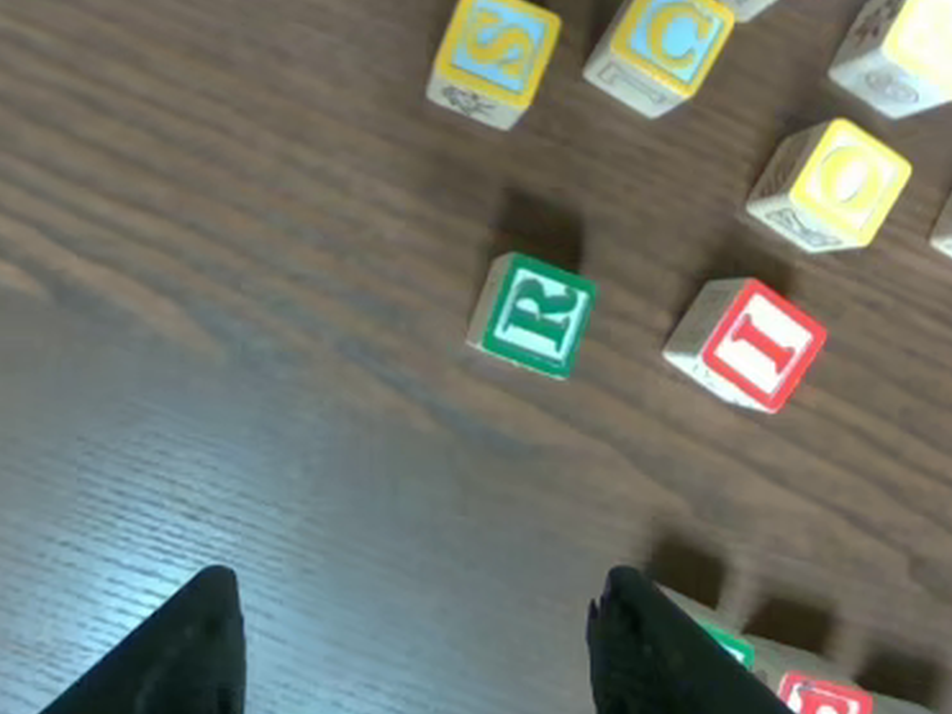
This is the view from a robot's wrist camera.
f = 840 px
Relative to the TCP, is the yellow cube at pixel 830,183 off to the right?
Yep
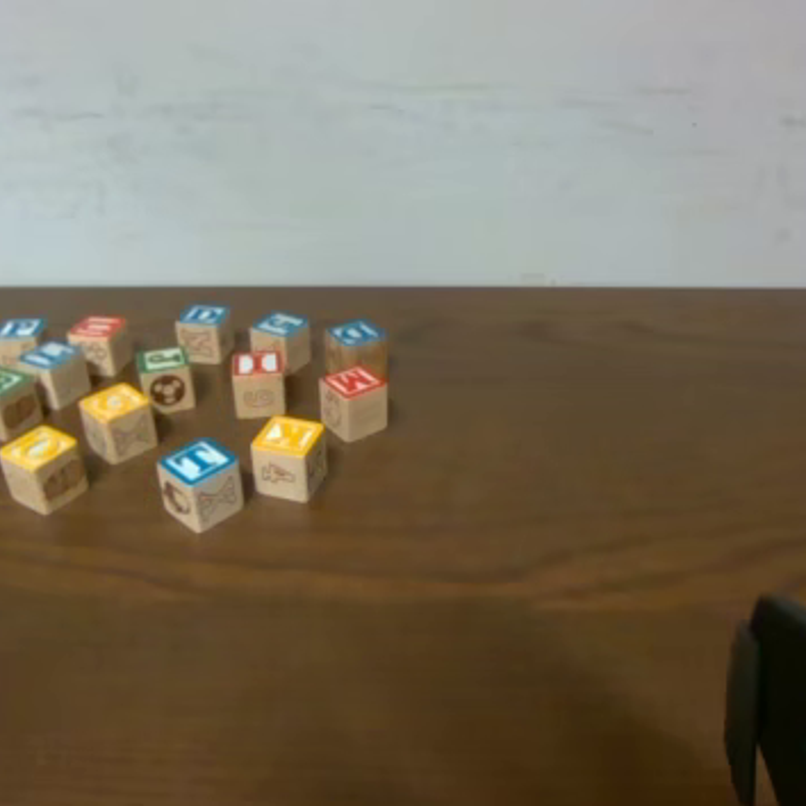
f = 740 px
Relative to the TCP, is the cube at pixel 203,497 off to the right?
Nope
